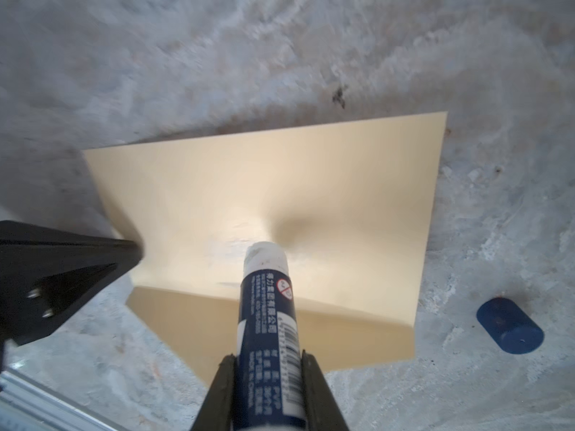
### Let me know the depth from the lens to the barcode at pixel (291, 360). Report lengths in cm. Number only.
7.9

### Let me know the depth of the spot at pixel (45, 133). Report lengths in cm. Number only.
16.2

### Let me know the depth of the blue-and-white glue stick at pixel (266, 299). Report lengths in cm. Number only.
9.5

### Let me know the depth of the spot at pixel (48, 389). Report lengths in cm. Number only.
27.1

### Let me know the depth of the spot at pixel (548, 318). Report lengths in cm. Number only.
18.6

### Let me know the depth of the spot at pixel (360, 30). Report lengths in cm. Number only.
13.5

